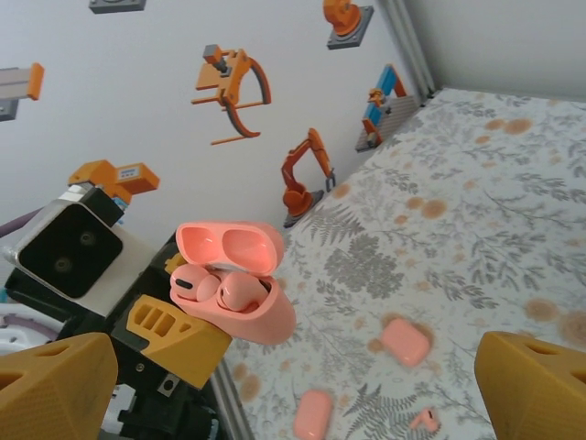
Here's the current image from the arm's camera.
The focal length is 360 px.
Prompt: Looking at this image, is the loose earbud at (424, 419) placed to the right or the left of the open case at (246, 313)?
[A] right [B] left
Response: A

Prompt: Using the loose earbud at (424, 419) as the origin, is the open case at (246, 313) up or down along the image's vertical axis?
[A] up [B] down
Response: A

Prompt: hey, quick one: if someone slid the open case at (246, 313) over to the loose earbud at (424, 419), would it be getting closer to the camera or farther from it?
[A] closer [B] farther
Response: B

